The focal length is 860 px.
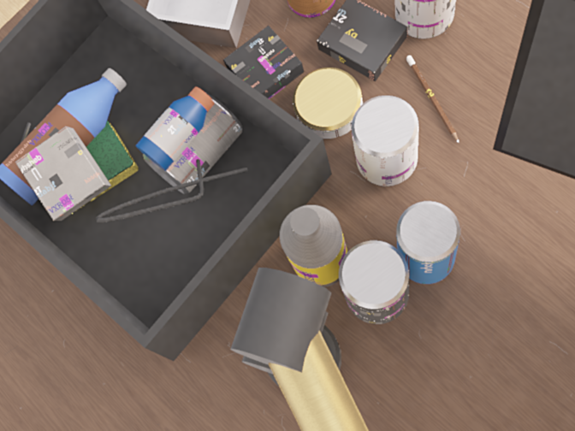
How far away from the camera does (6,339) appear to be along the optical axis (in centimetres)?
106.3

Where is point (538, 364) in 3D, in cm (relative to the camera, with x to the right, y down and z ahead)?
(28.1, 16.7, 97.1)

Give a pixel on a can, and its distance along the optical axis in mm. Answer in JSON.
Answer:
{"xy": [428, 241], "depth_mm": 903}

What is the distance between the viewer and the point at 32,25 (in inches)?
41.69

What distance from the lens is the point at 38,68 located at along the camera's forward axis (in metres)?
1.12

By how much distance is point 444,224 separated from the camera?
90.6 cm

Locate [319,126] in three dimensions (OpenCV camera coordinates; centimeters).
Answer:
(3.9, -10.9, 105.0)

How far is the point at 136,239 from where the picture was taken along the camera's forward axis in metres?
1.07

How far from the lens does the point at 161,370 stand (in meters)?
1.03

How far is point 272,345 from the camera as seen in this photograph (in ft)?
2.25

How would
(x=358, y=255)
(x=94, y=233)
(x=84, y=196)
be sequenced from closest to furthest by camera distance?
1. (x=358, y=255)
2. (x=84, y=196)
3. (x=94, y=233)

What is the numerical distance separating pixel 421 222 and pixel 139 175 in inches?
15.22

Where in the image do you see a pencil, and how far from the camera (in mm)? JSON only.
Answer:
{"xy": [432, 97], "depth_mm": 1071}

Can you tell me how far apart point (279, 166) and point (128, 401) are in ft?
1.12

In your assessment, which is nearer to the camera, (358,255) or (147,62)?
(358,255)

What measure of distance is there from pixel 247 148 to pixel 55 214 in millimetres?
255

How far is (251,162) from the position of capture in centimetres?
108.3

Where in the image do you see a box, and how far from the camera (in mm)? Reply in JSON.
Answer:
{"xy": [362, 38], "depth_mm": 1084}

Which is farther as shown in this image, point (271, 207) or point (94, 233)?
point (94, 233)

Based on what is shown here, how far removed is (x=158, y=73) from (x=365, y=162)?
326 millimetres
